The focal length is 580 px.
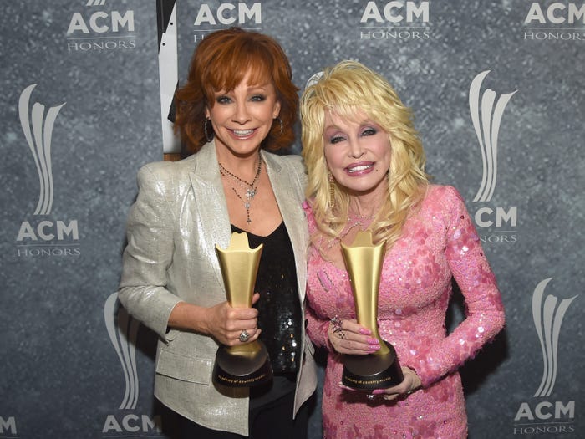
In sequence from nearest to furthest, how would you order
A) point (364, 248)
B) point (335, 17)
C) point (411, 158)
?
1. point (364, 248)
2. point (411, 158)
3. point (335, 17)

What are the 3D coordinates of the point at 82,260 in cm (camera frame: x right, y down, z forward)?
(-85, 17, 235)

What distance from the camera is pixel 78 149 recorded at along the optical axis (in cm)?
228

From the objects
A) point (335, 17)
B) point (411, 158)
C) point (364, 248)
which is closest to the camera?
point (364, 248)

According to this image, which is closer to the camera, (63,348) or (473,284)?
(473,284)

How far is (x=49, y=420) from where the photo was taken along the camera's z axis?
2459 mm

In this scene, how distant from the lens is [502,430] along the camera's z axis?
2477mm

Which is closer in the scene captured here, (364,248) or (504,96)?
(364,248)

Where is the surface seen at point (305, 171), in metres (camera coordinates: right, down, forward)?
(0.04, -0.16, 1.90)

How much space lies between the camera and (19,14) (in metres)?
2.21

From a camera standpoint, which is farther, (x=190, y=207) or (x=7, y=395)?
(x=7, y=395)

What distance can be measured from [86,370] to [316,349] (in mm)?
960

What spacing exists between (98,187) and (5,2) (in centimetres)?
77

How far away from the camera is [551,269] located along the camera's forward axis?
2.37 meters

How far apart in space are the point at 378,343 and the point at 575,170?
53.5 inches

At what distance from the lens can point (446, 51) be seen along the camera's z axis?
222cm

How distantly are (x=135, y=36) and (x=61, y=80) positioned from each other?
0.34 metres

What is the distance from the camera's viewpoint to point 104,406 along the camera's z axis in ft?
8.04

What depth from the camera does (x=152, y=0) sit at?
86.1 inches

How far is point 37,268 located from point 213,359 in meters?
1.13

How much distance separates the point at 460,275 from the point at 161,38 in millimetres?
1417

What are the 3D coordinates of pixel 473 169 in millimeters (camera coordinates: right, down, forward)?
(711, -197, 2291)

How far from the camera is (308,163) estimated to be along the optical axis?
173cm
